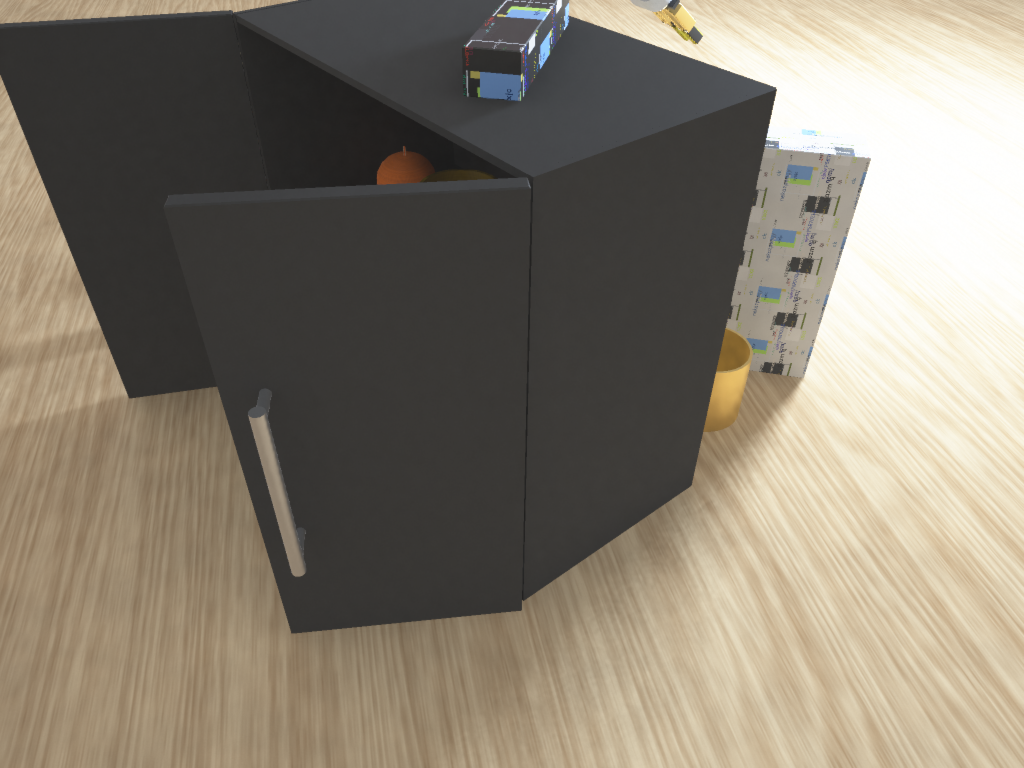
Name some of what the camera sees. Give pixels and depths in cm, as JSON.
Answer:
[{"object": "box", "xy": [512, 48], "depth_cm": 54.1}]

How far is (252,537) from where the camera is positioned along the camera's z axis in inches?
31.08

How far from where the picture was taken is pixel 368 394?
542 millimetres

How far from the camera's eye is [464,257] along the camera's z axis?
483mm

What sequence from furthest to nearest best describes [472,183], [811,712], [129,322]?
[129,322]
[811,712]
[472,183]

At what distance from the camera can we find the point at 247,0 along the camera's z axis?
2.221 metres

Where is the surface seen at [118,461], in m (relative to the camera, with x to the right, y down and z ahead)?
(-0.423, 0.083, 0.868)

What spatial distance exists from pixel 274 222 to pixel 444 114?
0.501ft

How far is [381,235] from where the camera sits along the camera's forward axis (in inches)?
18.40

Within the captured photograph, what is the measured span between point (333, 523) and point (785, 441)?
20.55 inches

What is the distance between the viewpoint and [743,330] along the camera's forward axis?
95.7 cm

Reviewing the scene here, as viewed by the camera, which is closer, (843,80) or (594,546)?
(594,546)

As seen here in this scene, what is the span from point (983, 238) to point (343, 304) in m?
1.130

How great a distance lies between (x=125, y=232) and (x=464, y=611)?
19.97 inches

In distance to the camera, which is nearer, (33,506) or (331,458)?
(331,458)

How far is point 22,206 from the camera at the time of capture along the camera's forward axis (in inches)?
51.42

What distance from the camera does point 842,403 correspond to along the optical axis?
3.103ft

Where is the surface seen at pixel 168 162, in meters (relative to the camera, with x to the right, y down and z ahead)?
(-0.332, -0.214, 0.782)
